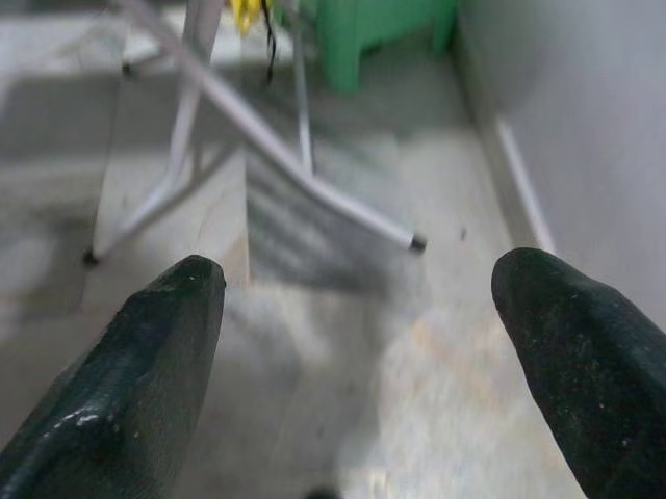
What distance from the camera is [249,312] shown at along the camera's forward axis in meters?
0.72

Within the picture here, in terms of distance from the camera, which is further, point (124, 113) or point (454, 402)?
point (124, 113)

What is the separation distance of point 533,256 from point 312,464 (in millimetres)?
627

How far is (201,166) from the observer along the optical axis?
840 mm

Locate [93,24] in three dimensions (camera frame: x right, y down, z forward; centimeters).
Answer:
(-59.4, -54.7, 104.4)

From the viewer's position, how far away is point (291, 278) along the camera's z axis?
0.74m

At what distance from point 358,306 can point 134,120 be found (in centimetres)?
62.7

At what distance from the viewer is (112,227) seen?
31.17 inches

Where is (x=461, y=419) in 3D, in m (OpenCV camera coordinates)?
(0.200, 0.271, 0.645)

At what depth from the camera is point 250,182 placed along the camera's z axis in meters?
0.82

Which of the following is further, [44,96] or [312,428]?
[44,96]

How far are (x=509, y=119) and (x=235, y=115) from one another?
533 millimetres

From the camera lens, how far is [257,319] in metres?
0.71

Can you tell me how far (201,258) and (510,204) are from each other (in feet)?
2.56

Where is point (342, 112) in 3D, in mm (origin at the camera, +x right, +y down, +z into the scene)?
(24, -282, 901)

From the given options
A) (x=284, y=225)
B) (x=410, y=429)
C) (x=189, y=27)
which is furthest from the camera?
(x=284, y=225)

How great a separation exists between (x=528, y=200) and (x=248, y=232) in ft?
1.66

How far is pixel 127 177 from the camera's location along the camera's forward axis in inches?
33.16

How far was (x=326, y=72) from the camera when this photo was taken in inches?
37.04

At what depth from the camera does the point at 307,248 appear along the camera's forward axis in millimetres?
764

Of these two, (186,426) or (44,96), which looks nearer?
(186,426)

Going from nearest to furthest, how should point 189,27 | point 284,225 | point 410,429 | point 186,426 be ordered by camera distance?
point 186,426
point 189,27
point 410,429
point 284,225

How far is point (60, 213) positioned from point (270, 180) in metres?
0.42
